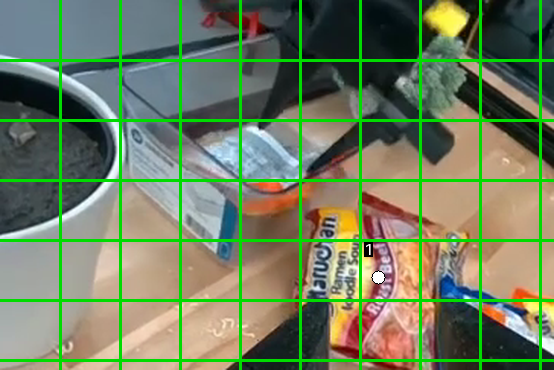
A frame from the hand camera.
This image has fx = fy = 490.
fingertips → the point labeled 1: 26.8 centimeters
